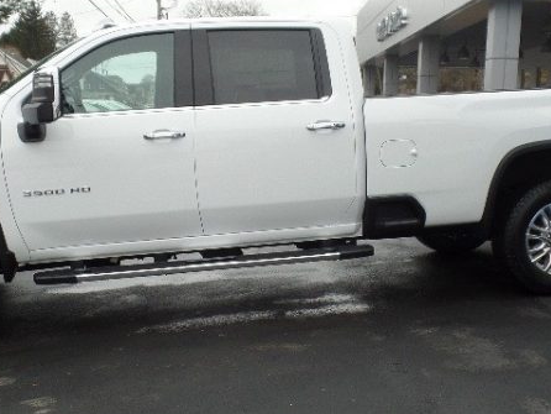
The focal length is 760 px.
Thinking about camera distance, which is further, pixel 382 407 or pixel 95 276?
pixel 95 276

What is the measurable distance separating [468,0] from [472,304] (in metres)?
12.3

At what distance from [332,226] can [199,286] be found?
1758 millimetres

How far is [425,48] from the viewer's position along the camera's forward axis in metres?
24.6

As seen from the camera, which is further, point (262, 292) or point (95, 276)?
point (262, 292)

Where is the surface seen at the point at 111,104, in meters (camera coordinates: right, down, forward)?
(-1.15, -0.71, 5.32)

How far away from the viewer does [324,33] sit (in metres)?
5.81

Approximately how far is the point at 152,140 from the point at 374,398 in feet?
7.62

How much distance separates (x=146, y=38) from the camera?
5467mm

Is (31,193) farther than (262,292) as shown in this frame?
No

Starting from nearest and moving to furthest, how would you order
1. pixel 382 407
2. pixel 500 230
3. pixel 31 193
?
pixel 382 407
pixel 31 193
pixel 500 230

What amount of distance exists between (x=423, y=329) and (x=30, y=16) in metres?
35.5

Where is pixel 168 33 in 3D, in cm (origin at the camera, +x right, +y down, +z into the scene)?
(-77, -124, 550)

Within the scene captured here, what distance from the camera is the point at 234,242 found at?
5.50m

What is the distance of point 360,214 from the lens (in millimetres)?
5702

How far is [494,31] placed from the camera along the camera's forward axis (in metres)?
16.4

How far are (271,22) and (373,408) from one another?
9.96ft

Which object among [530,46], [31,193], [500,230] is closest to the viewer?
[31,193]

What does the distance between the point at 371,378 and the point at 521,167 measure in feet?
8.17

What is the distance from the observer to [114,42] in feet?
17.7

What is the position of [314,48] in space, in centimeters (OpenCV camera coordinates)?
(29, -118, 575)

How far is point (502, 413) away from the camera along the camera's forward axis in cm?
397

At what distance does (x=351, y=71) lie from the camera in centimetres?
573
